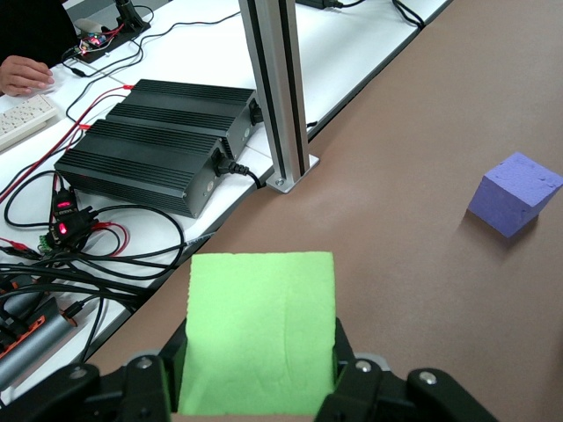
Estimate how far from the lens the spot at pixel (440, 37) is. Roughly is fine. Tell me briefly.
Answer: That's 679 mm.
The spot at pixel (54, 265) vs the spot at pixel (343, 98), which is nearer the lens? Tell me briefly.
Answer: Looks like the spot at pixel (54, 265).
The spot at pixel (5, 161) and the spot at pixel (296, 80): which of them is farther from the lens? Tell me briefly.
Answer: Farther: the spot at pixel (5, 161)
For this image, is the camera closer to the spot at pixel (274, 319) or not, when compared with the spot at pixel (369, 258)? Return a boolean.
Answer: True
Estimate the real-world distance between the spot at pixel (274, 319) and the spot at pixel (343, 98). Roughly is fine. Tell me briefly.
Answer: ~553 mm
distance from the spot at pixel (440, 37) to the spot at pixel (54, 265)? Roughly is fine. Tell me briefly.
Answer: Straight line: 790 mm.
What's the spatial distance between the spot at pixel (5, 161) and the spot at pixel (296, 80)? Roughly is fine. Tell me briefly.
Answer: I get 609 mm.
